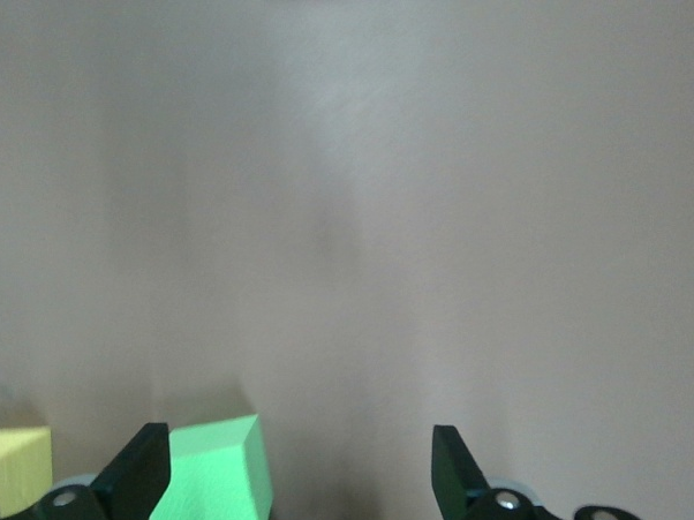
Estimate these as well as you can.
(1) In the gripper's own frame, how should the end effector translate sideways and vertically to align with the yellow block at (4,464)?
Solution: 18.1 centimeters to the left / 5.3 centimeters down
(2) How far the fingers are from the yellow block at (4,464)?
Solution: 20.9 centimeters
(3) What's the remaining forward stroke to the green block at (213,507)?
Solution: 7.2 centimeters
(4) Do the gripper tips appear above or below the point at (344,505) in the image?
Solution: above
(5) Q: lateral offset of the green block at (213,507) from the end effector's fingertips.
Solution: 5.2 centimeters to the left
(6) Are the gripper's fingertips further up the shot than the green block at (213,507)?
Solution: yes
